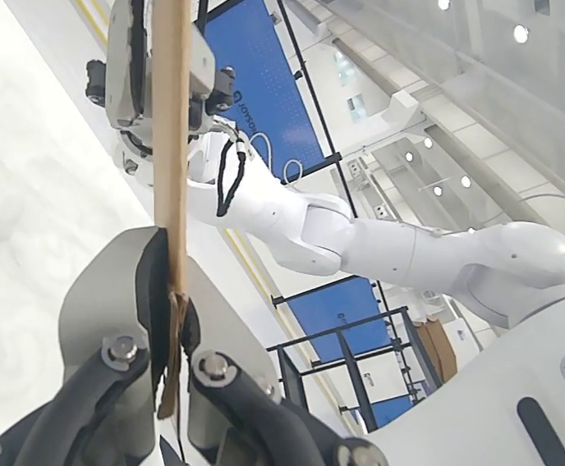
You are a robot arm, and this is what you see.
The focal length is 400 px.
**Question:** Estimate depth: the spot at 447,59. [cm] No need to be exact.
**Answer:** Around 568 cm.

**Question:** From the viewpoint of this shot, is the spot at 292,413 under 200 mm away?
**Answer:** yes

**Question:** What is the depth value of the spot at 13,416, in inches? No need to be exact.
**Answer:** The spot at 13,416 sits about 11 in away.

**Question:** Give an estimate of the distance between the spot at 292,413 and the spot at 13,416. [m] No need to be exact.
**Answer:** It's about 0.31 m.

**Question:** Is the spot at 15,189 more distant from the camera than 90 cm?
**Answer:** no

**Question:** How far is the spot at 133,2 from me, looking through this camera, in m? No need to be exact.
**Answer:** Looks like 0.18 m.

